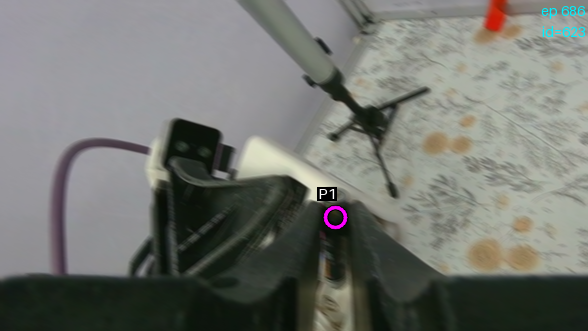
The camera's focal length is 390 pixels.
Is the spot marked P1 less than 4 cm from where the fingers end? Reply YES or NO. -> YES
